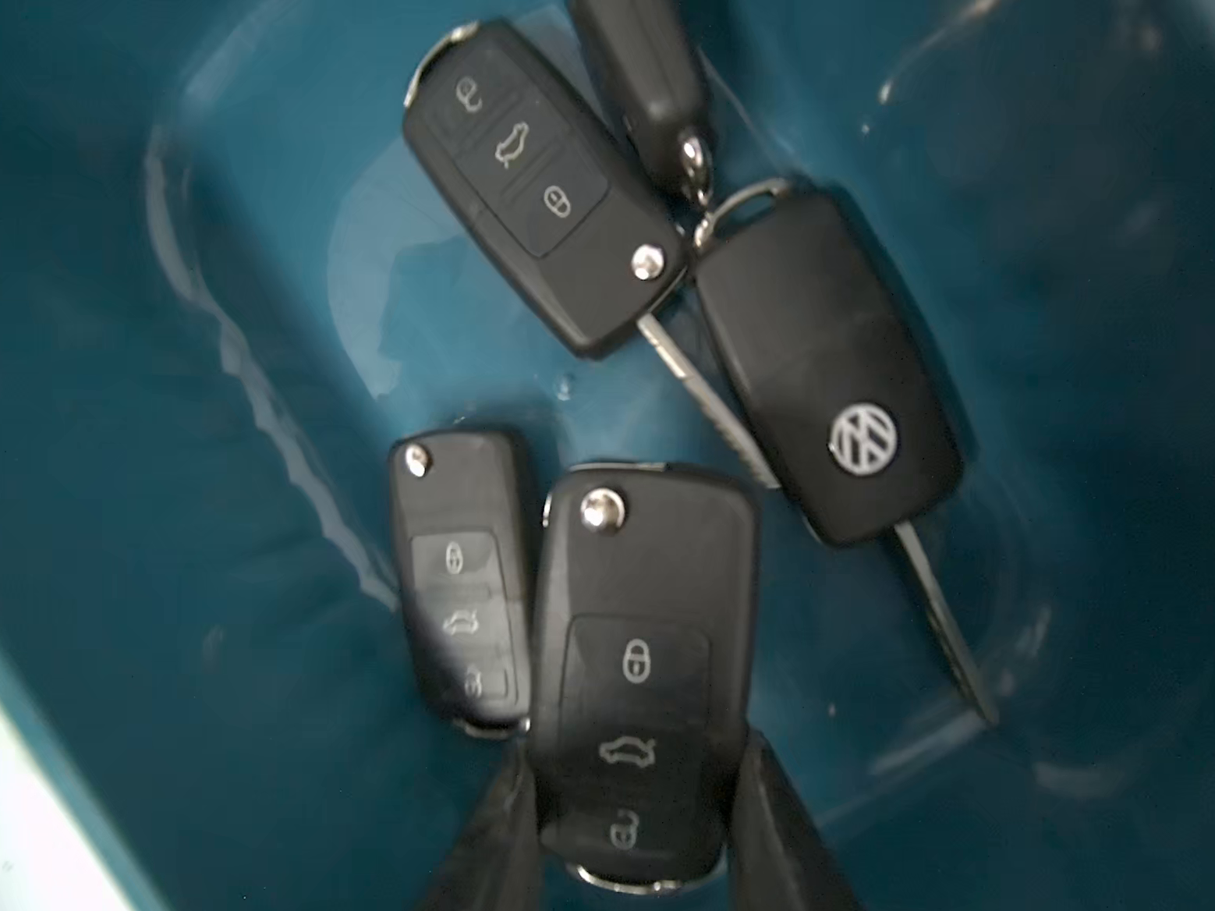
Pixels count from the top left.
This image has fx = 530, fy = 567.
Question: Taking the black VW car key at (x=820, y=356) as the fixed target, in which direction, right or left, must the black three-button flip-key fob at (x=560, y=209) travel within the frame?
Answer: right

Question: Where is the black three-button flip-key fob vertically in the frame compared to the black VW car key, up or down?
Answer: up

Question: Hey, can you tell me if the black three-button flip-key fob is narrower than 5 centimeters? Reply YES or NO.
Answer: YES.

